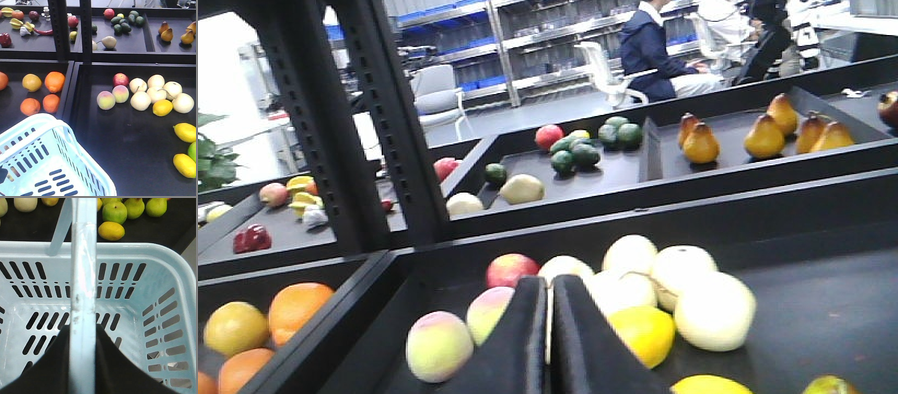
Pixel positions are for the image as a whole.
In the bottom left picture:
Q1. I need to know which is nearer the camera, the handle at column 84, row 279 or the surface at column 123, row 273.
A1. the handle at column 84, row 279

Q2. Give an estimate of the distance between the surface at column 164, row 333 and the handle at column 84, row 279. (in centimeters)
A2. 20 centimeters

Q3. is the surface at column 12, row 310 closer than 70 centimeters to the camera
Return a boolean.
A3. true

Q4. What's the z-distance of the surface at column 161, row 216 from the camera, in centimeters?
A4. 74 centimeters

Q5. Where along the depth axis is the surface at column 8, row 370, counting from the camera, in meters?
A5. 0.31 meters

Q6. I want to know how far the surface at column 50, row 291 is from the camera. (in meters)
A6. 0.33 meters

